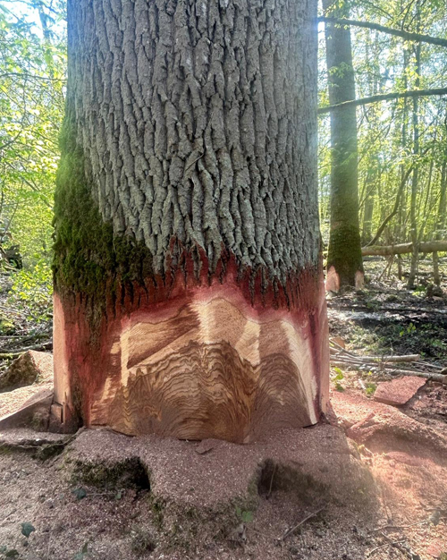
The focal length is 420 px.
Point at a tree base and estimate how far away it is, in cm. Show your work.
Location: (194, 365)
Opposite edges: (54, 365), (325, 365)
Apparent size = 325 - 54 = 271 px
Physical size ≈ 95.0 cm
Depth = focal length · physical size / apparent size = 420 · 95.0 / 271 = 147.2 cm
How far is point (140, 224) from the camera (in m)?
1.455
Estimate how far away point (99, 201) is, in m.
1.502
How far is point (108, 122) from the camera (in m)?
1.465
